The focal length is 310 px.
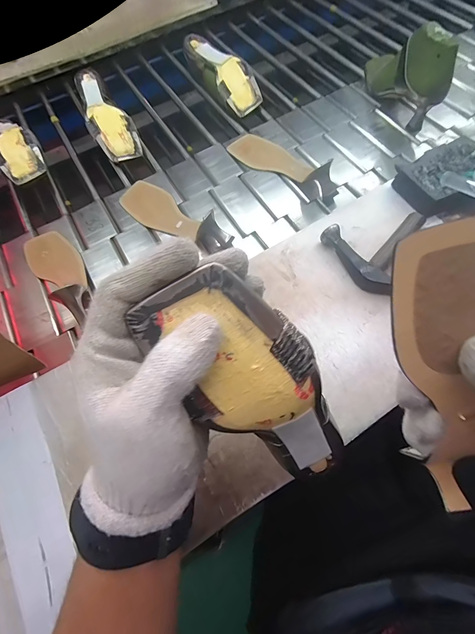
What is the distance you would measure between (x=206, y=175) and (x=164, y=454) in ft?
1.780

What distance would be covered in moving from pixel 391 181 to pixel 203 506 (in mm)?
499

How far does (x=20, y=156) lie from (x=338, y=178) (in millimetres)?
561

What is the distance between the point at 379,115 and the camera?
0.620 m

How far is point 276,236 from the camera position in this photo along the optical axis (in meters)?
0.510

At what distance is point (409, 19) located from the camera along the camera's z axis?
0.773 meters

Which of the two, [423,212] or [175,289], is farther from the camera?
[423,212]

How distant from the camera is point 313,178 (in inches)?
20.45

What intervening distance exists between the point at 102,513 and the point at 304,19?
1.112m

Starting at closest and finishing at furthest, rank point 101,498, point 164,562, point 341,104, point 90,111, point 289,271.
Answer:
1. point 101,498
2. point 164,562
3. point 289,271
4. point 90,111
5. point 341,104

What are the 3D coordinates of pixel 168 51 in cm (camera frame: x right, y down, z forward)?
(-17.0, -65.7, 76.1)

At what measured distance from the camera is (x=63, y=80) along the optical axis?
72.6cm

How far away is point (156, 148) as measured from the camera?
885 millimetres

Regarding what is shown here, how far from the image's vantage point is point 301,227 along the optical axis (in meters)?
0.512

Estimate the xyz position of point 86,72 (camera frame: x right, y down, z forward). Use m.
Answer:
(-0.307, -0.496, 0.623)

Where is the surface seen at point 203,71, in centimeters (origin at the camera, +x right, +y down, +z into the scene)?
(-7.4, -53.1, 66.6)

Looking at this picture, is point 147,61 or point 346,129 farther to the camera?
point 147,61

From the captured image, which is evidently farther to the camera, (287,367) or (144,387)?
(287,367)

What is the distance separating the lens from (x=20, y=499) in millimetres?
324

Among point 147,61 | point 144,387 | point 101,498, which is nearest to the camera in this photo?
point 144,387

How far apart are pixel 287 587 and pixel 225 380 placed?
414mm

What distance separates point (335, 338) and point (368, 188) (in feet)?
1.037

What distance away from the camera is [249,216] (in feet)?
1.745
